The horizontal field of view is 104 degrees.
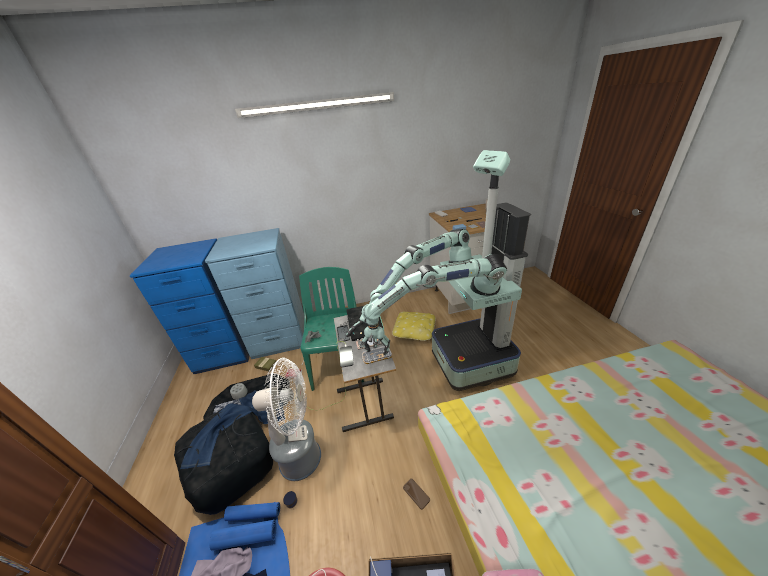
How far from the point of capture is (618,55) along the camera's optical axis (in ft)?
7.272

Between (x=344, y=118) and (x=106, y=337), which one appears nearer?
(x=106, y=337)

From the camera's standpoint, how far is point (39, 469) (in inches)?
38.49

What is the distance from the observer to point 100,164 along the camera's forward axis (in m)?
2.186

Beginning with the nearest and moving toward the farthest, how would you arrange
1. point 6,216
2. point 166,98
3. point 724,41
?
1. point 6,216
2. point 724,41
3. point 166,98

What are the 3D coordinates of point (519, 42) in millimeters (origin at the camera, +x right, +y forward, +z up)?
(1090, 2416, 1976)

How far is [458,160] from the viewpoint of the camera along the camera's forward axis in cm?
278.7

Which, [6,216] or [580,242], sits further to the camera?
[580,242]

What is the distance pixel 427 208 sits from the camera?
9.704 feet

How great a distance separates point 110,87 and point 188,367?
218.2cm

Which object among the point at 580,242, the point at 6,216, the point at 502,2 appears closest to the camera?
the point at 6,216

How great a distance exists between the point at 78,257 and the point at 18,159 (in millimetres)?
580

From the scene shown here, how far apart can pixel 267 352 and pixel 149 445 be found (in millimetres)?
998

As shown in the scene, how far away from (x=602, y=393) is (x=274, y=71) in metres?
3.056

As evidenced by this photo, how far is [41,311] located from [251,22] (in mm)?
2152

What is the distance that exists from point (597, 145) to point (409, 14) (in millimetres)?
1815

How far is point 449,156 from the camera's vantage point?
274.9 centimetres

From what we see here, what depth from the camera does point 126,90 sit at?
79.46 inches

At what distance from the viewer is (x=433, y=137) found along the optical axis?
2632 millimetres

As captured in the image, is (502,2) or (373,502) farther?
(502,2)

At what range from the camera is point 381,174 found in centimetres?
268.9

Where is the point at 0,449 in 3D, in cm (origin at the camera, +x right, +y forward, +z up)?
(-113.1, 88.6, -47.6)

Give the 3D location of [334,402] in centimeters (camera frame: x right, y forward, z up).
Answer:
(-37.4, 227.0, -86.6)
